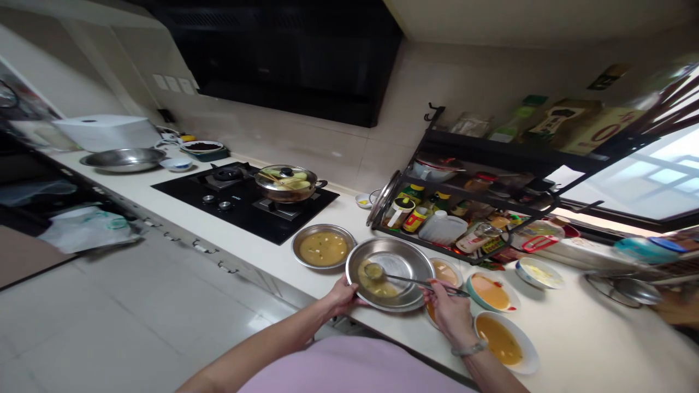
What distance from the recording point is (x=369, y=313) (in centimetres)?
45.0

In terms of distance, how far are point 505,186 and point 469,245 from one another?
11.39 inches

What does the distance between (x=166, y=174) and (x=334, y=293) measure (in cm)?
120.3

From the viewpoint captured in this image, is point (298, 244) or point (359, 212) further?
point (359, 212)

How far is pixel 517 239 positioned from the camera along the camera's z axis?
0.582m

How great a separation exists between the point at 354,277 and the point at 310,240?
215 millimetres

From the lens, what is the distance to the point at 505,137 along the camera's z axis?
0.453 metres

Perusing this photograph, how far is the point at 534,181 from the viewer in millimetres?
454

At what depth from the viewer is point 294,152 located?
127.8 cm

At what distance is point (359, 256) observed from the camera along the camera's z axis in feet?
1.814

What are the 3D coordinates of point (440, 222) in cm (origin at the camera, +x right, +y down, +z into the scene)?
(33.9, 12.4, 61.5)

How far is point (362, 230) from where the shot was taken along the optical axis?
2.372 ft

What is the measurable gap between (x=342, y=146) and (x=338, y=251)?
36.44 inches

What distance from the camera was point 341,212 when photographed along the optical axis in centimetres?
80.4

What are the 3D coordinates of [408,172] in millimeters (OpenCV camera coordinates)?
(200, -108, 555)

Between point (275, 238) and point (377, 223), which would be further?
point (377, 223)

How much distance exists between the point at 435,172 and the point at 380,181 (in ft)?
1.534

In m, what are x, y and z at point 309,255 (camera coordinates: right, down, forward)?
(-0.126, 0.255, 0.555)

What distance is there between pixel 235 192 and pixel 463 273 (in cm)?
108.1

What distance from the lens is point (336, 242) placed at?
61.6cm
